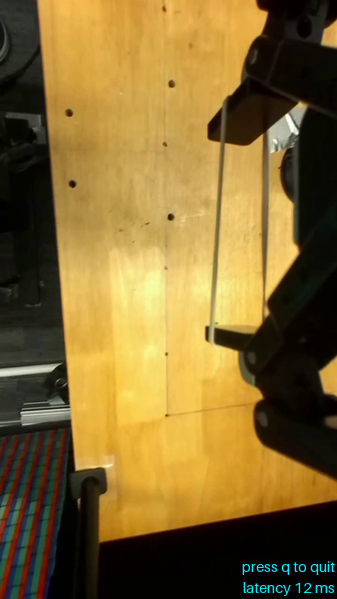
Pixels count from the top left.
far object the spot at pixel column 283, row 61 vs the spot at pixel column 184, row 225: the spot at pixel column 184, row 225
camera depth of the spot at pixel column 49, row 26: 388 mm
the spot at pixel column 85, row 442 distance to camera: 523 mm
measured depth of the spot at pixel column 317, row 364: 115 mm
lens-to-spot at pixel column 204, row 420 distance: 555 mm
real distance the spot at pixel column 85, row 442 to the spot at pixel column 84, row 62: 511 mm
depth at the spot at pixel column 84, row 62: 402 mm
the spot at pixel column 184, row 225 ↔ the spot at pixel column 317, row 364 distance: 379 mm
